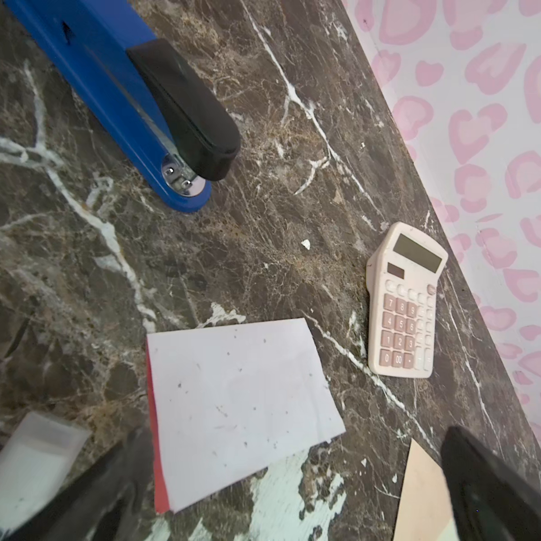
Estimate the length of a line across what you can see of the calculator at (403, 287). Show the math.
Physical size: about 14.6 cm
Opposite edges: (391, 375), (412, 226)
Apparent size = sqrt((412 - 391)^2 + (375 - 226)^2) = 150 px
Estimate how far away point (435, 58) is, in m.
0.416
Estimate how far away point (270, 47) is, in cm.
29.2
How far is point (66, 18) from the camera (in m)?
0.147
